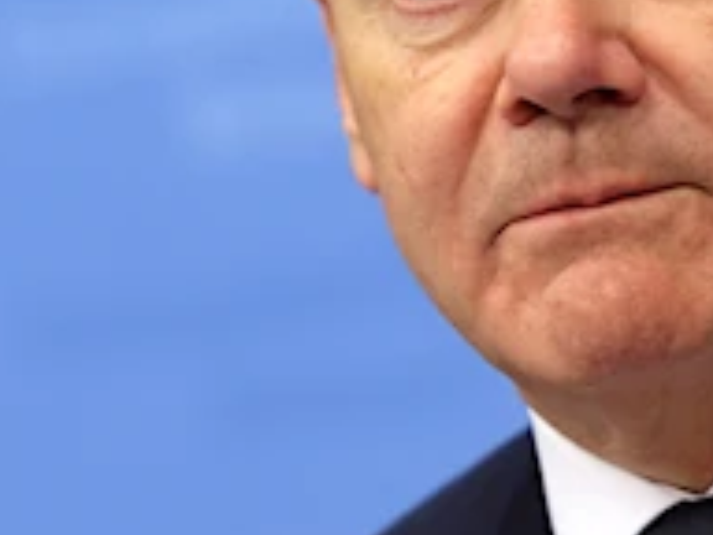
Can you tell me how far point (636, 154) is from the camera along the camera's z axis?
4.91m

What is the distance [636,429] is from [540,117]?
0.39m

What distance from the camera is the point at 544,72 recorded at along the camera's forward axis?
4864mm

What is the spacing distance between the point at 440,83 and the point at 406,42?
0.25 feet

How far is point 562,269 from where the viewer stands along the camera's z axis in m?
4.97

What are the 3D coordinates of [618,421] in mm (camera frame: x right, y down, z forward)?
(198, 116, 5225)

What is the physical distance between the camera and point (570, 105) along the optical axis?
16.1ft

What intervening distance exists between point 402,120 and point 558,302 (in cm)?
23

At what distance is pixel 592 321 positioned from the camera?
4953 millimetres

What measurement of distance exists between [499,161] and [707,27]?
0.59 feet

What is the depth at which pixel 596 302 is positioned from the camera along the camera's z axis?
495 cm

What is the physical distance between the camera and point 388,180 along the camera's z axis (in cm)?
522

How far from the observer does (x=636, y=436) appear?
207 inches

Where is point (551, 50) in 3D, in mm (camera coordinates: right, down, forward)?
(137, -153, 4864)

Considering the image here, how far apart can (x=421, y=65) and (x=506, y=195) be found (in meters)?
0.17

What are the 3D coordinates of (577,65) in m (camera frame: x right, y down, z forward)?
(0.16, -0.14, 4.86)

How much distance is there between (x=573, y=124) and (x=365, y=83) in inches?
14.9

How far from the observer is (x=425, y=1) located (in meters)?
5.11
